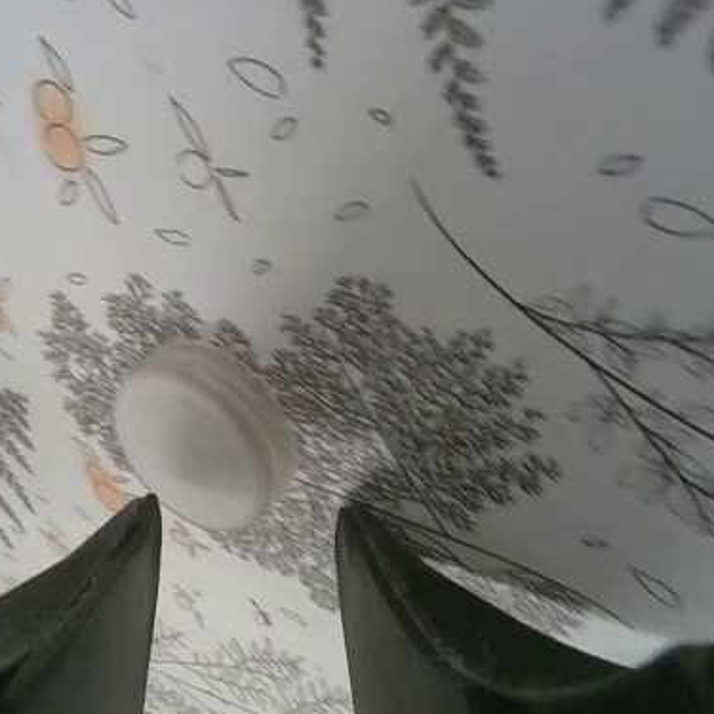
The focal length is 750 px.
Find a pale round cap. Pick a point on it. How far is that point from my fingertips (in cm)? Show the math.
Where the fingertips would meet: pixel (248, 518), depth ~ 14.9 cm
Pale round cap: pixel (202, 431), depth ~ 15.1 cm
Forward = object depth - fingertip depth = 15.1 - 14.9 = 0.2 cm
Right of the fingertips ~ -0.9 cm
Down from the fingertips ~ -1.7 cm
Total distance = sqrt(forward**2 + right**2 + down**2) = sqrt(0.2**2 + (-0.9)**2 + (-1.7)**2) = 1.9 cm
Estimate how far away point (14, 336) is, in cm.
18.8
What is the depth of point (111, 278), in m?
0.15
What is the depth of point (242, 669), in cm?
21.5
